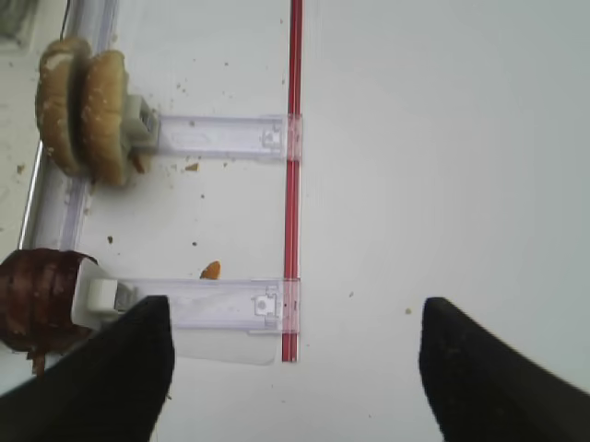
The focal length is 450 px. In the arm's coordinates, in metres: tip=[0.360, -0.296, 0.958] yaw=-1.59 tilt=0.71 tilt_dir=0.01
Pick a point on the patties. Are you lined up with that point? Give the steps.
Patties: at (37, 299)
Where the gripper would land if lowered vertically: (300, 352)
Offset right in the image ~ -0.149 m
Offset up in the image ~ 0.026 m
Image right, in the arm's axes = (cos(yaw), sin(yaw)) = (cos(-1.59), sin(-1.59)) = (-0.019, -1.000)
Image up, in the arm's axes = (-sin(yaw), cos(yaw)) = (1.000, -0.019)
Move = offset right * image right + offset up * image up = -0.149 * (-0.019, -1.000) + 0.026 * (1.000, -0.019) = (0.029, 0.149) m
Target = tip + move = (0.360, -0.296) + (0.029, 0.149) = (0.389, -0.147) m
Length of the move = sqrt(0.029**2 + 0.149**2) = 0.152 m
Lined up (within 0.02 m)? 0.152 >= 0.02, so no
